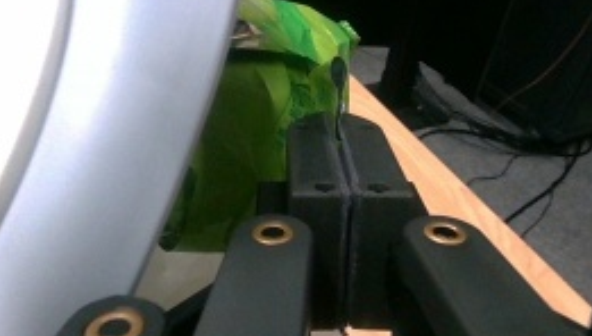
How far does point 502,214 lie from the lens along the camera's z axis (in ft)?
4.76

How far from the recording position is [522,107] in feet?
5.33

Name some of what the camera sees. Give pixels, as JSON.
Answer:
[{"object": "crumpled green wrapper", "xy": [261, 121]}]

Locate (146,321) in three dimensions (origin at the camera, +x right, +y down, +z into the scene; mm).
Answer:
(-18, 19, 61)

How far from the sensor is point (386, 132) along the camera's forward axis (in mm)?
651

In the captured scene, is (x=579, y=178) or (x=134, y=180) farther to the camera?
(x=579, y=178)

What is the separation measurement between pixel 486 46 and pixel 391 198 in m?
1.63

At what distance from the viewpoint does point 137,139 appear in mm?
96

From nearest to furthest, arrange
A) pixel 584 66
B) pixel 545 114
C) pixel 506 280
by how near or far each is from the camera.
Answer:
pixel 506 280
pixel 584 66
pixel 545 114

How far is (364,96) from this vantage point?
71.3cm

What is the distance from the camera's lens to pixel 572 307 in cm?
46.8

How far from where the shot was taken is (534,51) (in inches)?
58.43

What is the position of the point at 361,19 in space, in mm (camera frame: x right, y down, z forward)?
(219, -499, 1629)

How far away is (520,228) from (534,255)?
986 millimetres

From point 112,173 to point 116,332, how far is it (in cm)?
4.3

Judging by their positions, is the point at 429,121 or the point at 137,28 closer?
the point at 137,28

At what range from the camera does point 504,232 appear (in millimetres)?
533
